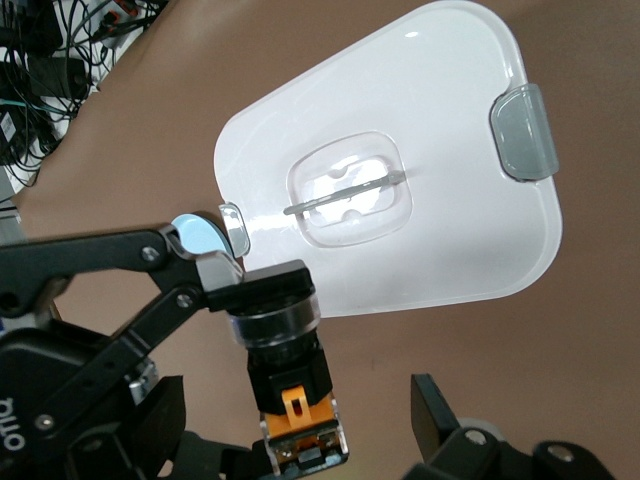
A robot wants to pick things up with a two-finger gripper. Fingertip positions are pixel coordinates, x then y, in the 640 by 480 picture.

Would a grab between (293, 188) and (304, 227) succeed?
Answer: Yes

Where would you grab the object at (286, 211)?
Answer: [[281, 215], [349, 191]]

